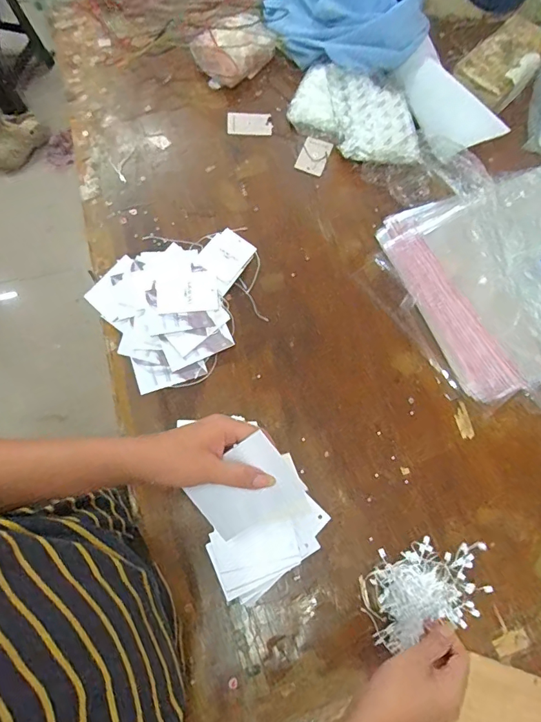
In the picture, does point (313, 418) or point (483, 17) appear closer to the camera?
point (313, 418)

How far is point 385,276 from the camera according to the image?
69.5 centimetres

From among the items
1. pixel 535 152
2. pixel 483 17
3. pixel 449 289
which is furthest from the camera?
pixel 483 17

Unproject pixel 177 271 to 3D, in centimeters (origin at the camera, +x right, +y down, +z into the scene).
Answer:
(-14.1, -13.6, 65.5)

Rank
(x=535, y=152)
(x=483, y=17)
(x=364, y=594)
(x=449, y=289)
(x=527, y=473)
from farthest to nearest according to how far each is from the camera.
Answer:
(x=483, y=17) → (x=535, y=152) → (x=449, y=289) → (x=527, y=473) → (x=364, y=594)

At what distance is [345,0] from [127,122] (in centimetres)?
42.8

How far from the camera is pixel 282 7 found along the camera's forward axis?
0.791 meters

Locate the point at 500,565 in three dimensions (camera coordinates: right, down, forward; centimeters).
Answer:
(30.5, 27.1, 57.0)

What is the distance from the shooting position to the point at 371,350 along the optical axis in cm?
66.0

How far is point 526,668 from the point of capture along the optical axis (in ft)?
1.737

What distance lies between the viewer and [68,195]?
5.059 feet

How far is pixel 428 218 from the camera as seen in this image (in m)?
0.722

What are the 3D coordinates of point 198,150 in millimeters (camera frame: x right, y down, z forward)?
(-128, -374, 763)

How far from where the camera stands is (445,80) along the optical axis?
2.385 feet

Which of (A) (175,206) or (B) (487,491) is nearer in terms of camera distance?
(B) (487,491)

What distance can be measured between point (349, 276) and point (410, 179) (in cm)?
21.5

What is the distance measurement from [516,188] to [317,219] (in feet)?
1.112

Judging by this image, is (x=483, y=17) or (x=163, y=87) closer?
(x=163, y=87)

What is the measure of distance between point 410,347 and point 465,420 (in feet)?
0.431

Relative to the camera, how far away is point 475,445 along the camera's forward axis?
0.620 meters

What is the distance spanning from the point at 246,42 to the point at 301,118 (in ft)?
0.558

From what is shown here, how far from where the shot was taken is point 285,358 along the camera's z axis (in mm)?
655

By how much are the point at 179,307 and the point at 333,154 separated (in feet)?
1.325
